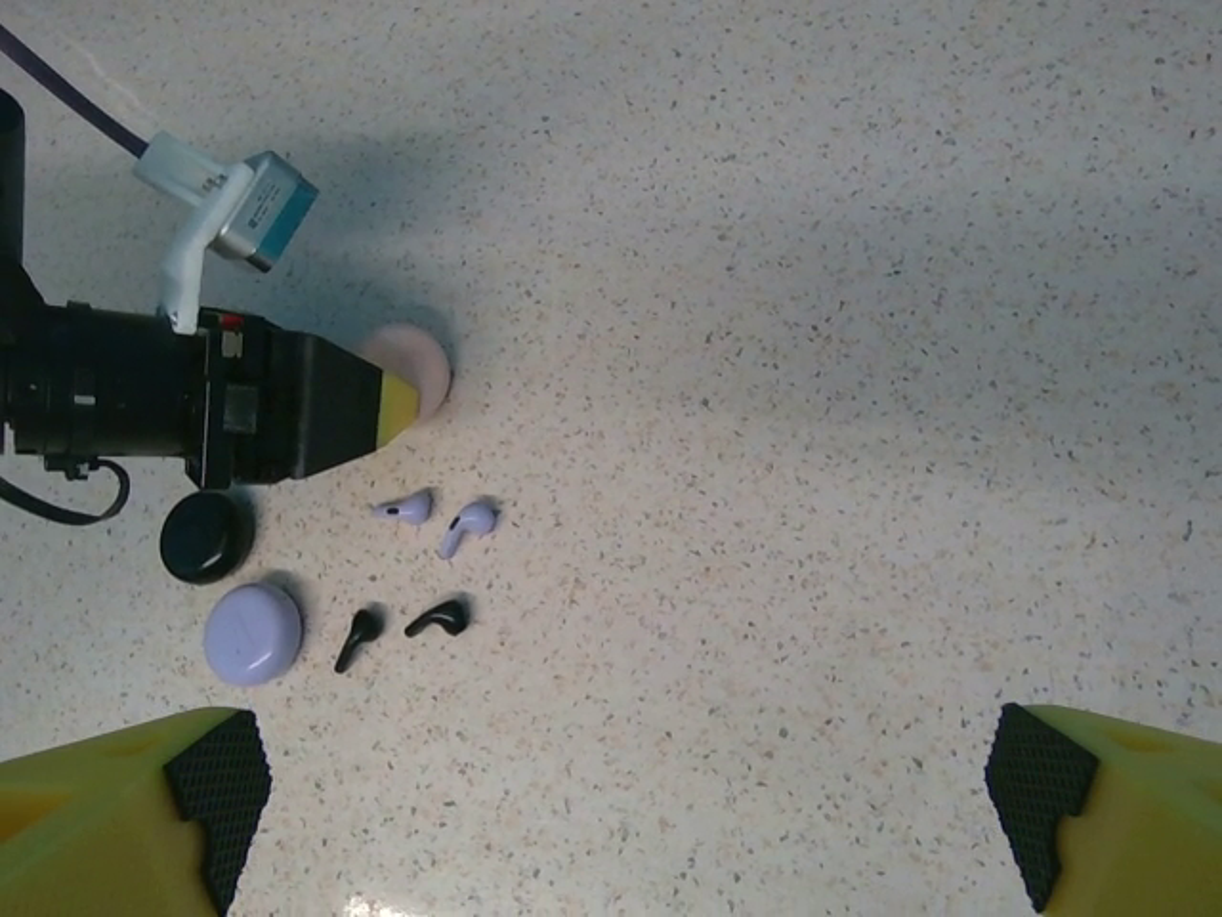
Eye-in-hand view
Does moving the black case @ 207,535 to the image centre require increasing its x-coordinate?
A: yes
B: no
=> A
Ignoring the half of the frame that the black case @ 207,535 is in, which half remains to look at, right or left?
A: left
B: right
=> B
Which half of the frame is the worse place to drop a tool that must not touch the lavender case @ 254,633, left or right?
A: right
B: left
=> B
